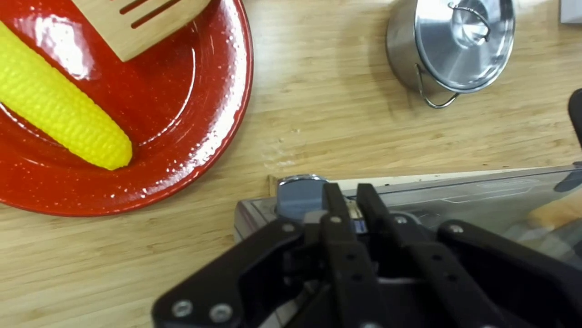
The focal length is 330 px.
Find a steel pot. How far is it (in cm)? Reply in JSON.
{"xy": [449, 38], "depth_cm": 30.4}
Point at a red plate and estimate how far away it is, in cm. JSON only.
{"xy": [173, 94], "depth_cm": 28.3}
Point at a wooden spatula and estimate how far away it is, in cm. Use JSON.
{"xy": [132, 23], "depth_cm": 24.1}
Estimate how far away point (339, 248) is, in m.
0.103
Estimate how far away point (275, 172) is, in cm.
32.3
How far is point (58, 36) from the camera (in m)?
0.254
